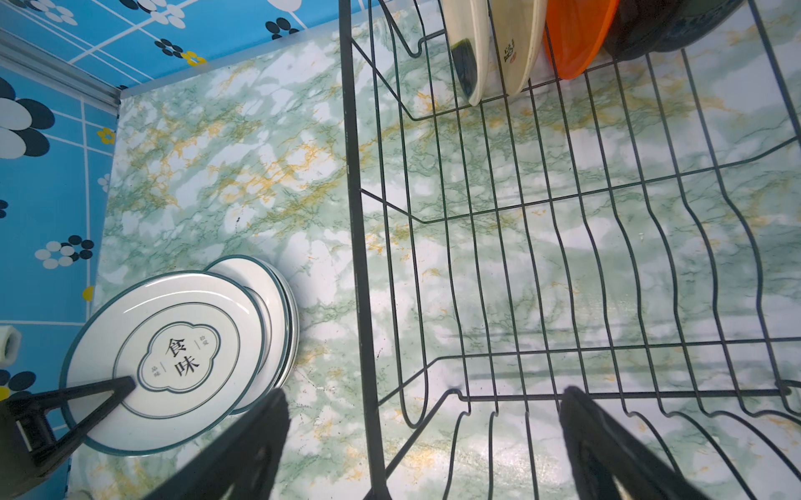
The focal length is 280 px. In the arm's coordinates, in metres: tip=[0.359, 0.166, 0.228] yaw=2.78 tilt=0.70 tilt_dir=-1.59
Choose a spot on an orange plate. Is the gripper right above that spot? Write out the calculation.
Orange plate: at (576, 35)
Where the gripper would land: (471, 335)
Error right in the picture: about 0.103 m
Error up in the picture: about 0.248 m
Picture right, in the arm's axes = (cos(yaw), sin(yaw)) = (cos(2.78), sin(2.78)) = (-0.935, 0.354)
Picture up, in the arm's axes = (-sin(yaw), cos(yaw)) = (-0.354, -0.935)
Move = error right * picture right + error up * picture up = 0.103 * (-0.935, 0.354) + 0.248 * (-0.354, -0.935) = (-0.184, -0.195) m
Goal = tip + move = (0.359, 0.166) + (-0.184, -0.195) = (0.175, -0.029) m
Length of the move = sqrt((-0.184)^2 + (-0.195)^2) = 0.268 m
Lined up (within 0.02 m)? 0.268 >= 0.02, so no
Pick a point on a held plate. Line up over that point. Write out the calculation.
Held plate: at (174, 346)
Where the gripper would land: (471, 335)
Error right in the picture: about -0.366 m
Error up in the picture: about -0.023 m
Picture right, in the arm's axes = (cos(yaw), sin(yaw)) = (cos(2.78), sin(2.78)) = (-0.935, 0.354)
Picture up, in the arm's axes = (-sin(yaw), cos(yaw)) = (-0.354, -0.935)
Move = error right * picture right + error up * picture up = -0.366 * (-0.935, 0.354) + (-0.023) * (-0.354, -0.935) = (0.350, -0.108) m
Goal = tip + move = (0.359, 0.166) + (0.350, -0.108) = (0.709, 0.058) m
Length of the move = sqrt(0.350^2 + (-0.108)^2) = 0.366 m
Lined up to begin with (within 0.02 m)? 0.366 >= 0.02, so no
